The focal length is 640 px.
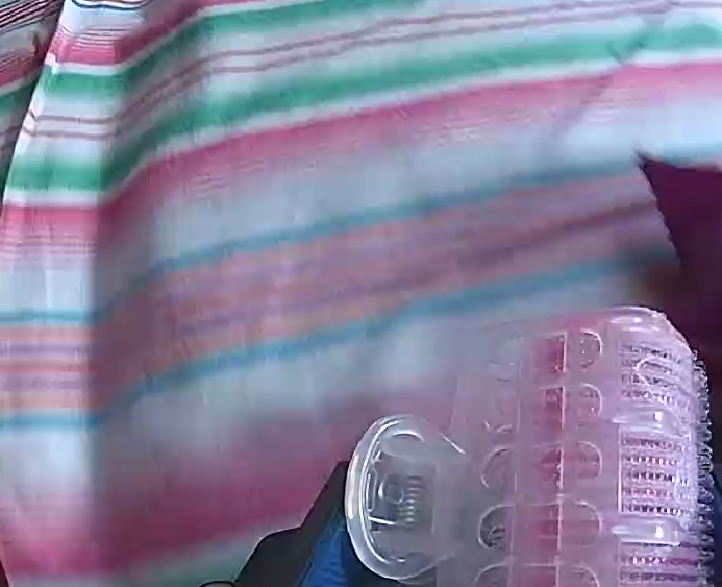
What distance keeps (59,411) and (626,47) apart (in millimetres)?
204

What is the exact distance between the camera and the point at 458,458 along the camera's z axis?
102 mm

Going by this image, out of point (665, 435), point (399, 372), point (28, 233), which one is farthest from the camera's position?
point (28, 233)

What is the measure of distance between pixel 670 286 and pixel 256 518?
111mm

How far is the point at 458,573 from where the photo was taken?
0.094 metres

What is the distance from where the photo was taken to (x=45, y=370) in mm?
159

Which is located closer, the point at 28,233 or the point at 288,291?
the point at 288,291

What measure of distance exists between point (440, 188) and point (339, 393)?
0.200ft

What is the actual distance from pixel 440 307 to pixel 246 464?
0.056 m

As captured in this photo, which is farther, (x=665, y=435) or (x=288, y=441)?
(x=288, y=441)

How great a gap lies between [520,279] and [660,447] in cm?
6.6

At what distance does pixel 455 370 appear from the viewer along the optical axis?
0.454 ft

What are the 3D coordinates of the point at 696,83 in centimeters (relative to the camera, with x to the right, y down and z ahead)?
(10.6, -7.0, 18.0)

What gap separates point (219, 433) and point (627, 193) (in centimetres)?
12.0

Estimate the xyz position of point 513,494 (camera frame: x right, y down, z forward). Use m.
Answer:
(0.023, 0.031, 0.094)

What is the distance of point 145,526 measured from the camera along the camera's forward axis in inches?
5.23

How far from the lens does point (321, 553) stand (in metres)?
0.088

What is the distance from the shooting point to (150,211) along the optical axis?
6.86 inches

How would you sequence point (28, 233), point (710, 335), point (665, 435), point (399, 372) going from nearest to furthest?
point (665, 435)
point (710, 335)
point (399, 372)
point (28, 233)

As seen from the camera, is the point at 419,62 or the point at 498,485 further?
the point at 419,62

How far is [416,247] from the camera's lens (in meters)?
0.156

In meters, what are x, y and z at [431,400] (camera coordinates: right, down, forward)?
(0.015, 0.023, 0.136)

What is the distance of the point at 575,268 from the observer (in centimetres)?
14.9
